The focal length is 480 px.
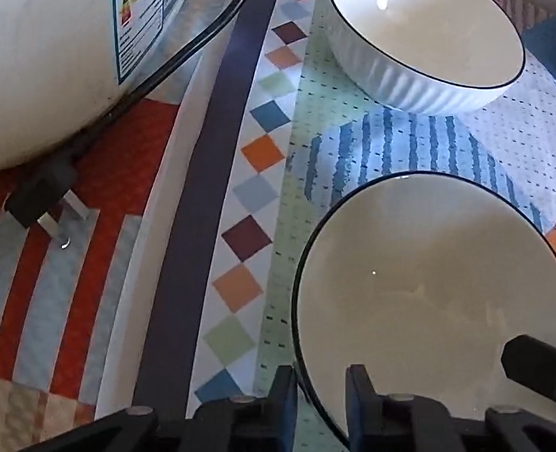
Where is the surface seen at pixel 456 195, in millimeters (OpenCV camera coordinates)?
(72, -13, 182)

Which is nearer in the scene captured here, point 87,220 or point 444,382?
point 444,382

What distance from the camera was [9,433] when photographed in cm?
16.4

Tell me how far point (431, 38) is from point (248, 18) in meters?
0.113

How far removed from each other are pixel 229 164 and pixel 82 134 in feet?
0.243

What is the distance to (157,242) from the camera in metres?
0.212

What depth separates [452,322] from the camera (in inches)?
7.18

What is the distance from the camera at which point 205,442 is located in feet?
0.258

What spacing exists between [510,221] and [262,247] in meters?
0.110

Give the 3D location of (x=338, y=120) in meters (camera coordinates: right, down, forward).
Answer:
(0.033, -0.059, 0.257)

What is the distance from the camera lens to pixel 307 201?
230 millimetres

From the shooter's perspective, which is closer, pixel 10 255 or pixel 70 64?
pixel 70 64

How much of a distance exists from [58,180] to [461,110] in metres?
0.197

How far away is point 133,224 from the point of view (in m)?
0.214

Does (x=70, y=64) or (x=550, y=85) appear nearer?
(x=70, y=64)

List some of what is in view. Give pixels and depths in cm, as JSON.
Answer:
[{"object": "medium ribbed bowl", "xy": [427, 32], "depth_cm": 26.4}]

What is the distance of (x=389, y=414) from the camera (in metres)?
0.094

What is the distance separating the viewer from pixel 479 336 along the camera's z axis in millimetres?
177
